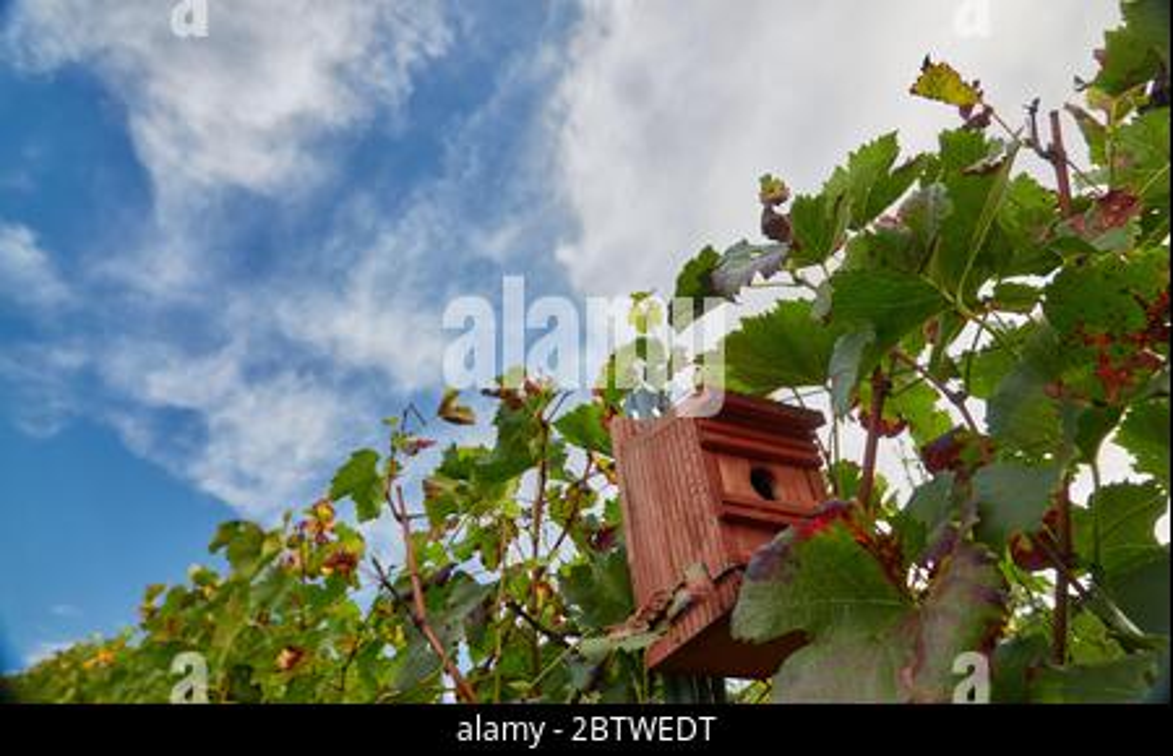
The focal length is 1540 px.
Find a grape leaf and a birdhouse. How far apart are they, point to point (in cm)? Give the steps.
Grape leaf: at (955, 619), depth ≈ 95.9 cm
Birdhouse: at (712, 517), depth ≈ 124.6 cm
Gap across the image ≈ 13.3 cm
Depth gap = 124.6 - 95.9 = 28.7 cm
Distance = √(gap across the image² + depth gap²) = √(13.3² + 28.7²) = 31.6 cm
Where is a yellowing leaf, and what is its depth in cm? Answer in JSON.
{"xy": [944, 84], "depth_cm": 131.2}
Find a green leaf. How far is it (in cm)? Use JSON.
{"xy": [814, 590], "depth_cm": 103.0}
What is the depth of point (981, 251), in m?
1.166
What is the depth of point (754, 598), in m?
1.030
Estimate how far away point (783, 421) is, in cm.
136.8
